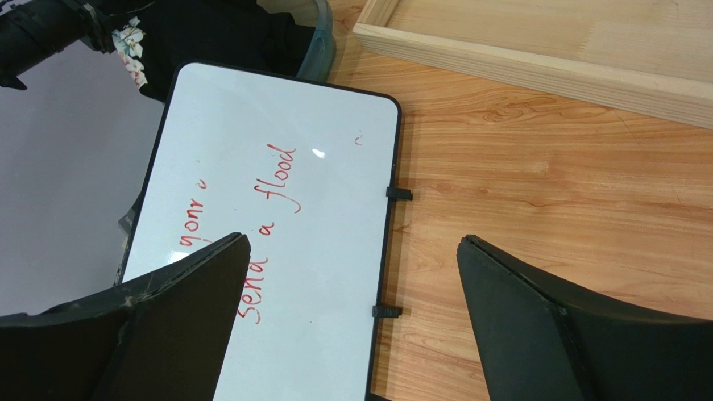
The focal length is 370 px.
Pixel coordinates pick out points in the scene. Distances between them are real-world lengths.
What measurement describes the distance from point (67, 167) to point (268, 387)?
62.4 cm

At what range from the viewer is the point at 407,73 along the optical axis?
1.771 feet

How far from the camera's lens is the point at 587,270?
1.228ft

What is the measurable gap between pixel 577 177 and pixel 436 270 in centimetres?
18.6

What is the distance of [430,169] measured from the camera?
0.483 meters

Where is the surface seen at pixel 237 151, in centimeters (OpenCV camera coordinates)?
(-14.8, -6.1, 45.4)

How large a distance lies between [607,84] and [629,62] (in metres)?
0.064

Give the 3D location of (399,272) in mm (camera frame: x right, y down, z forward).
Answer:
(54, 91, 466)

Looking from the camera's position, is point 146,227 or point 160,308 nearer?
point 160,308

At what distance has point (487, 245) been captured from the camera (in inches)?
4.89

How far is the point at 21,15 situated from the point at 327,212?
423 millimetres

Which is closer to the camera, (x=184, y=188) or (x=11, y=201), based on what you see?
(x=184, y=188)

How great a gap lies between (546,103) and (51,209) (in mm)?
865

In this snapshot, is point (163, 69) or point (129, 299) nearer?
point (129, 299)

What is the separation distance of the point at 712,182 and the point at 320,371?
0.437 m

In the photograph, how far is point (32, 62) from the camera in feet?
1.423

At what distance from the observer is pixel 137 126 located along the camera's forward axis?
2.647ft

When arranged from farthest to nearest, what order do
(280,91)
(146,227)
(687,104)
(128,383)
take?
(280,91) > (146,227) > (687,104) > (128,383)

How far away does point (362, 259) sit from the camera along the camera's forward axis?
450 mm

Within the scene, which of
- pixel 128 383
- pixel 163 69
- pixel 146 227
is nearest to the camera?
pixel 128 383

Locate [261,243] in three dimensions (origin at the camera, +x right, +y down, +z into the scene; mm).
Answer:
(-113, 52, 436)

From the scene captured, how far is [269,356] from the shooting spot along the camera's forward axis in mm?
412

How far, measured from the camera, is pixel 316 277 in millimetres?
438
